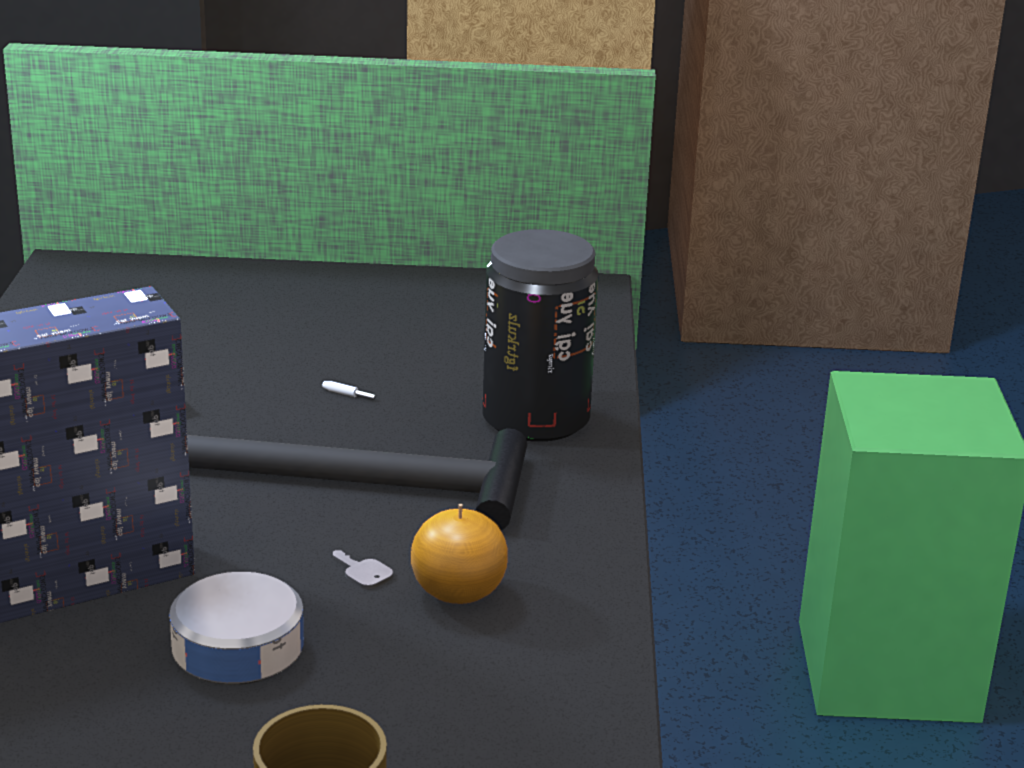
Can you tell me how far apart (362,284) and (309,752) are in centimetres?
76.5

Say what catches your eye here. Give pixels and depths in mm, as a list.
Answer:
- can [237,628]: 1133 mm
- key [364,571]: 1252 mm

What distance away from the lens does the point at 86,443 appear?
1.163 meters

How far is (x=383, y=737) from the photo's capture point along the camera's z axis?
96.0 cm

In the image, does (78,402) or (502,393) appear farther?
(502,393)

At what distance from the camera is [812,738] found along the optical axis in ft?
8.309

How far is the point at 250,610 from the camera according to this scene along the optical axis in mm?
1151

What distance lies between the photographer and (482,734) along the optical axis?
3.615 ft

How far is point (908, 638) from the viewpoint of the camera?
2.509 meters

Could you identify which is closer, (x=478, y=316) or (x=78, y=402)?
(x=78, y=402)

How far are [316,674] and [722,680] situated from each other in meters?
1.579

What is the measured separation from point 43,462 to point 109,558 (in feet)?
0.300

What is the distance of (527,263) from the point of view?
1371 millimetres

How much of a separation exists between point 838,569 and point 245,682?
1.465 meters

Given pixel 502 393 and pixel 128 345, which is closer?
pixel 128 345

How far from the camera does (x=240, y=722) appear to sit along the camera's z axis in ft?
3.624

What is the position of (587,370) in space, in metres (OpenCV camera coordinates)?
(0.060, -0.011, 1.424)

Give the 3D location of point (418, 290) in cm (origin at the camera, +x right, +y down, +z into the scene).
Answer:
(-8.8, -8.8, 168.9)
